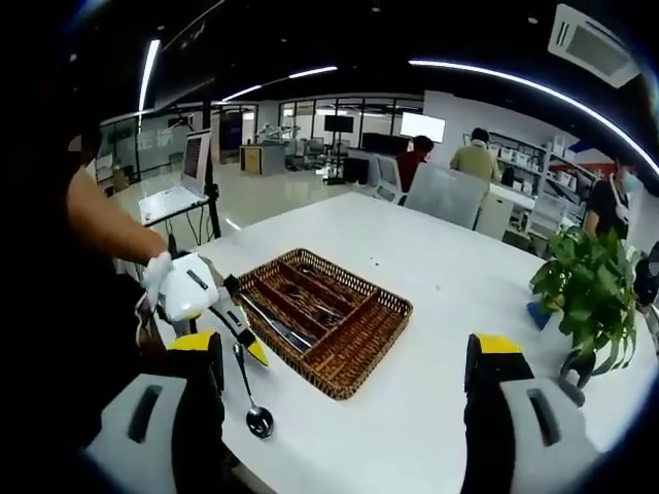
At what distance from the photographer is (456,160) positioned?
193.8cm

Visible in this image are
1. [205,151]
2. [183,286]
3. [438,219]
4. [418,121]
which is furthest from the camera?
[418,121]

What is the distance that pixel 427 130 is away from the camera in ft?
8.443

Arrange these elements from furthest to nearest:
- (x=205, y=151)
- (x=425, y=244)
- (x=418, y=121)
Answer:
(x=418, y=121) → (x=425, y=244) → (x=205, y=151)

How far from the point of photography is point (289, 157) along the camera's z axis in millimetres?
5761

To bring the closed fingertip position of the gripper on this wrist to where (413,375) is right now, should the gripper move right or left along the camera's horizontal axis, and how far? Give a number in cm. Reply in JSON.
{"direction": "right", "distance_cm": 12.1}

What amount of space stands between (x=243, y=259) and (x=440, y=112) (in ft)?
18.107

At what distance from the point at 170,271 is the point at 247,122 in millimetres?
7695

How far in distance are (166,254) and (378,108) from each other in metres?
6.814

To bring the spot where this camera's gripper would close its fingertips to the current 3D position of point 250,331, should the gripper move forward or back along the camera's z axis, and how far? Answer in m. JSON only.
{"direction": "forward", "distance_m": 0.138}

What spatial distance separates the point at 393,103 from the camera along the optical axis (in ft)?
16.953

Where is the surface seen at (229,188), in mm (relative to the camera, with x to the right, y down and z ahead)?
(-2413, -1100, 4113)

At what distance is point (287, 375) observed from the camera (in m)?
0.320

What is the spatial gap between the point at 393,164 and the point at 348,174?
291.0 centimetres

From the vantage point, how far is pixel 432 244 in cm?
79.3

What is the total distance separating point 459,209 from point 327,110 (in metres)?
6.453

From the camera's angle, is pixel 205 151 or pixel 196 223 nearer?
pixel 205 151

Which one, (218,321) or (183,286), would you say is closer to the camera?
(183,286)

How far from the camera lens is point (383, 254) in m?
0.704

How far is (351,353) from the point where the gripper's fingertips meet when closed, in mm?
290

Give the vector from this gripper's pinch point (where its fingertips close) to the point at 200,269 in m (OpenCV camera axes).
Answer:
(-0.171, -0.023, 0.079)

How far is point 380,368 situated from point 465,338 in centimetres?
22.0

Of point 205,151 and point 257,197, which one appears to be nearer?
point 205,151

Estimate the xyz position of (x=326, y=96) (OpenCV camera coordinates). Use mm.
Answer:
(-467, -4489, 5685)

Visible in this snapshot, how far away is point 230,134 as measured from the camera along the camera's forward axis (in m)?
5.917

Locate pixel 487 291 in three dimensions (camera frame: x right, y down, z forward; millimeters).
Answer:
(446, 158, 544)

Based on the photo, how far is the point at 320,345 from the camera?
0.346 metres
